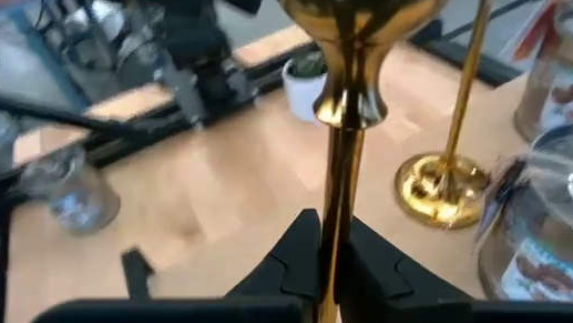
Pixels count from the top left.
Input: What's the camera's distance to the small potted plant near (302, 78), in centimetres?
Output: Depth: 53.6 centimetres.
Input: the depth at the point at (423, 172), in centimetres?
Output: 26.0 centimetres, roughly.
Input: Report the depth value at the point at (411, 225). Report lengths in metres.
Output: 0.235 metres from the camera.
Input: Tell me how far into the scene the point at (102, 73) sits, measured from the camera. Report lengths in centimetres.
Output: Around 231.4 centimetres.
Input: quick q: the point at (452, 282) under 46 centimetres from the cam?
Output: Yes
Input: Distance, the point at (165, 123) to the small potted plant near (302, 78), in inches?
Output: Estimated: 9.1 inches.
